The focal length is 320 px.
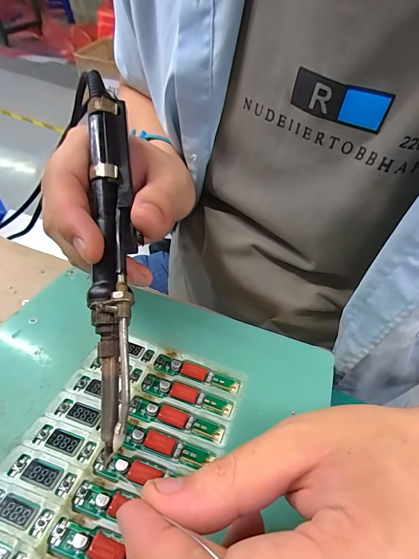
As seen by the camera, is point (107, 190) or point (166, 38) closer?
point (107, 190)

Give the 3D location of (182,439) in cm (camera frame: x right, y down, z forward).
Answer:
(-1.5, 8.9, 16.9)

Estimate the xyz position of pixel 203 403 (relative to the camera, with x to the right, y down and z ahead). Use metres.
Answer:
(-0.004, 0.076, 0.189)

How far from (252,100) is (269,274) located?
0.400 feet

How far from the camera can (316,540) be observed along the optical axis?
73 millimetres

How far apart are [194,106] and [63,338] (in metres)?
0.181

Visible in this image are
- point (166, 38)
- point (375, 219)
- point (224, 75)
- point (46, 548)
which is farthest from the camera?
point (166, 38)

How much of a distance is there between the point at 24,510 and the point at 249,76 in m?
0.267

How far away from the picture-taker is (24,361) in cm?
19.7

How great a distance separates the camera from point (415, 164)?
17.8cm

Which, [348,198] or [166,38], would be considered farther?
[166,38]

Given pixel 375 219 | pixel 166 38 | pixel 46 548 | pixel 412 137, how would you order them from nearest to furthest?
pixel 46 548 → pixel 412 137 → pixel 375 219 → pixel 166 38

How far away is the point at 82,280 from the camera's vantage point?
25.9 cm

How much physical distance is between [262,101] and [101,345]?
17.9cm

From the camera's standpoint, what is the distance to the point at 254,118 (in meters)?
0.226

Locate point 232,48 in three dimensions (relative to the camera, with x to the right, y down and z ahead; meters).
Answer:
(0.015, -0.140, 0.216)

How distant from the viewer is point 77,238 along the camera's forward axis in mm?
164

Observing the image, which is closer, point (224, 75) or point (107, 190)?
point (107, 190)

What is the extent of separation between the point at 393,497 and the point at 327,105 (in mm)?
190

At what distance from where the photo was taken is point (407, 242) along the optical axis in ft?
0.563

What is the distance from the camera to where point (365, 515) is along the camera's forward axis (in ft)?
0.245

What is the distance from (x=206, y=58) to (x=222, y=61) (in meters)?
0.010

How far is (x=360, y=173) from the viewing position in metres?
0.192
